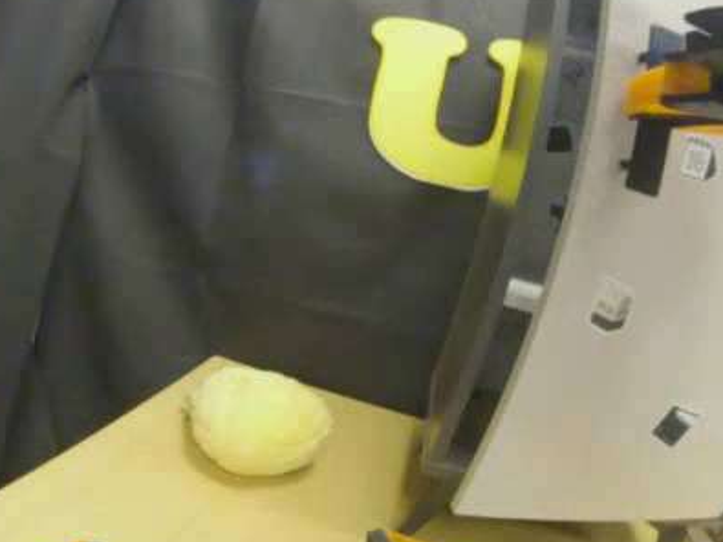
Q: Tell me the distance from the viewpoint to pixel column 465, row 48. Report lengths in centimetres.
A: 105.2 cm
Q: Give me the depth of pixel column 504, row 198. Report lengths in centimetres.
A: 69.5 cm
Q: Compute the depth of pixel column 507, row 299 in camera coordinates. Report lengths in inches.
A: 25.1 in
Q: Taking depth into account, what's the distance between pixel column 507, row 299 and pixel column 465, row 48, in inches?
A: 26.2 in
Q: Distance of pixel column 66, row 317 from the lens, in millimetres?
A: 1133 mm
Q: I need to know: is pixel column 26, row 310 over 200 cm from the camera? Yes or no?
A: no
